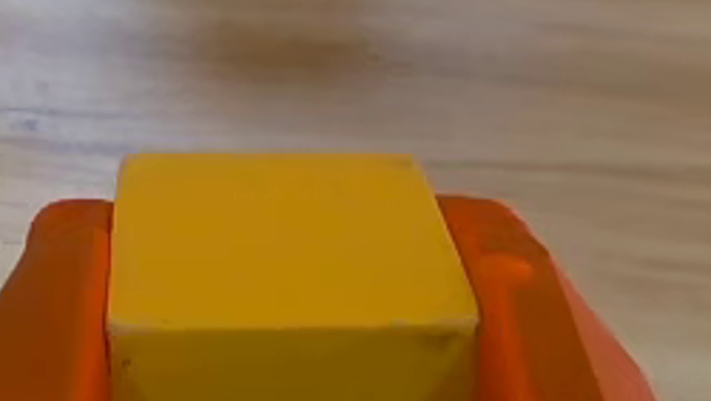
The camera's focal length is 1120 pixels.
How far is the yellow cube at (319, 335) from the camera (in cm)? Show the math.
Actual span ≈ 3.8 cm
Edge pixels: (109, 335), (473, 335)
Span in the image = 473 − 109 = 364 px
Depth = focal length × actual span ÷ span in the image = 1120 × 3.8 ÷ 364 = 11.7 cm
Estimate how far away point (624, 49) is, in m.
0.220
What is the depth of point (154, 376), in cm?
11.9
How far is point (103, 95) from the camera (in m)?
0.223
